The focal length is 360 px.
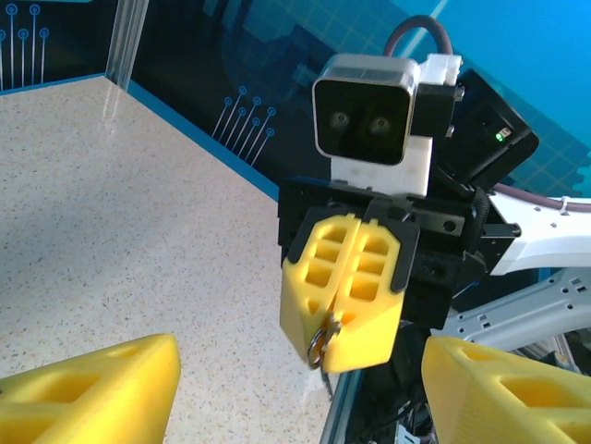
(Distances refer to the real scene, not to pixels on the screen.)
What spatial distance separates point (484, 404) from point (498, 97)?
196 mm

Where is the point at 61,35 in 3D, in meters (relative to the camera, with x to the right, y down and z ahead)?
(-0.420, -0.333, 0.639)

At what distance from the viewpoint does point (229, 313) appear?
0.521 m

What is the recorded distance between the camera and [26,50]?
601 mm

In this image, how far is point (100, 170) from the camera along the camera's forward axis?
578 millimetres

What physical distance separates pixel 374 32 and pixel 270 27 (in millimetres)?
193

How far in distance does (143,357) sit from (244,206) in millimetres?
627

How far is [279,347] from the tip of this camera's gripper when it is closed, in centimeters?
45.5

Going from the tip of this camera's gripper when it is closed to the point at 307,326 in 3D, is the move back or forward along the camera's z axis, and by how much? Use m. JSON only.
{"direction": "forward", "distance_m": 0.040}

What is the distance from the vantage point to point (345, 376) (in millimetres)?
535

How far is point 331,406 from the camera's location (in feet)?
1.629

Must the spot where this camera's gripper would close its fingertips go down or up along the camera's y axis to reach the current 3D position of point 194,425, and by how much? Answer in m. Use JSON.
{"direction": "down", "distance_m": 0.194}

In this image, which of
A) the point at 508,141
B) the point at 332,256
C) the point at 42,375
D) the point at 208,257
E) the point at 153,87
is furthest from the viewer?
the point at 153,87

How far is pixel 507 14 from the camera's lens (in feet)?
1.742

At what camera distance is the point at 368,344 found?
13.5 cm

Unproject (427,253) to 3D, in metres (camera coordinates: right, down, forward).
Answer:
(0.069, 0.017, 0.187)

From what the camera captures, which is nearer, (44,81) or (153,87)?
(44,81)

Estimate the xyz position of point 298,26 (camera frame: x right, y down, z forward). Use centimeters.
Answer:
(0.6, -35.1, 64.3)

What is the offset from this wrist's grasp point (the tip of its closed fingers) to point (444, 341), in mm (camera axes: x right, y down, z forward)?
(34, -6, -9)

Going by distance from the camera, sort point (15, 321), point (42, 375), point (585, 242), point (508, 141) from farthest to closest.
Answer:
point (15, 321) → point (585, 242) → point (508, 141) → point (42, 375)

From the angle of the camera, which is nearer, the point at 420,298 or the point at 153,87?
the point at 420,298

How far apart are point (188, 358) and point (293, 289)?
0.361m

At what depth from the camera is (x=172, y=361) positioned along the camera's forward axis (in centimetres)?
9.0

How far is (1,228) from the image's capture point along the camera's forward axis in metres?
0.440

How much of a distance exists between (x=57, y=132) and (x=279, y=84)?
15.74 inches

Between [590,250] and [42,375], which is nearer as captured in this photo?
[42,375]

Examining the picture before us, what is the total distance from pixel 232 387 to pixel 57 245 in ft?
0.947
